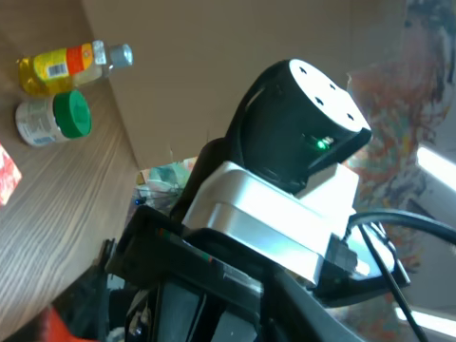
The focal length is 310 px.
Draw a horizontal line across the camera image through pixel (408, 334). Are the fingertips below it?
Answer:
No.
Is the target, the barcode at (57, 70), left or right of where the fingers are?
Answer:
Hmm, left.
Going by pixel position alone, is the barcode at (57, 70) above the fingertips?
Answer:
Yes.
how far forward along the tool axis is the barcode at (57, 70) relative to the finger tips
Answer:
Approx. 15.3 inches.
